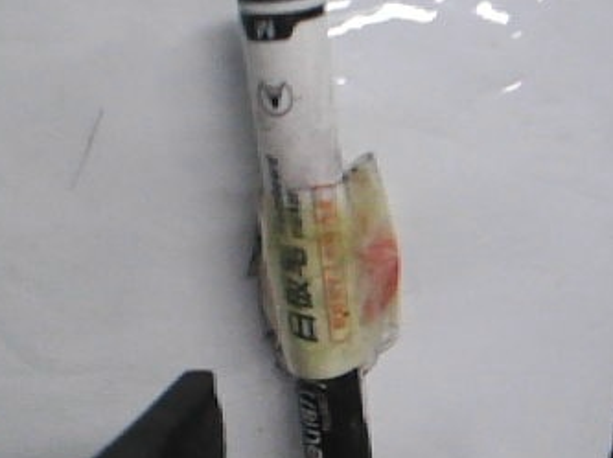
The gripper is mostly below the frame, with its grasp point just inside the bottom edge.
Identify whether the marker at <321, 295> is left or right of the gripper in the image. left
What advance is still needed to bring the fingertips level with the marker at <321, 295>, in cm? 6.1 centimeters
